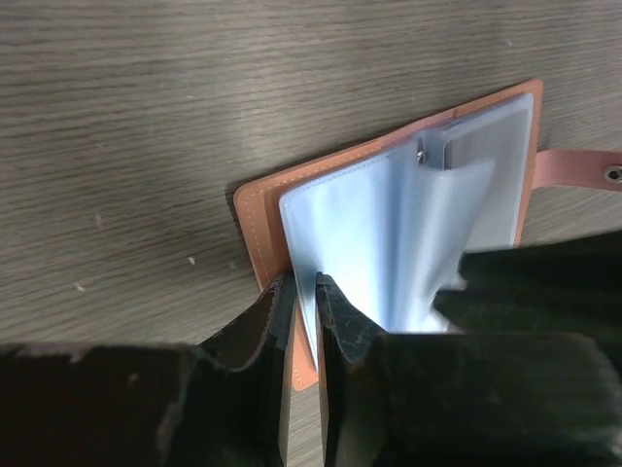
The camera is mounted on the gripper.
> How far from the camera would you say the point at (x=131, y=33) is?
A. 9.7 centimetres
B. 15.6 centimetres
A
> What's farther from the viewpoint: the point at (x=549, y=40) or the point at (x=333, y=85)?
A. the point at (x=333, y=85)
B. the point at (x=549, y=40)
B
> Measure how far the point at (x=200, y=323) and the point at (x=131, y=33) are from each other.
A. 9.7 centimetres
B. 14.1 centimetres
A
> I'd like to know the distance between the point at (x=469, y=116) and the point at (x=549, y=40).
A. 1.9 centimetres
B. 3.3 centimetres
C. 5.7 centimetres
C
> Could you estimate how far the point at (x=469, y=116) is from the camera?
A. 26.0 centimetres
B. 16.5 centimetres
B
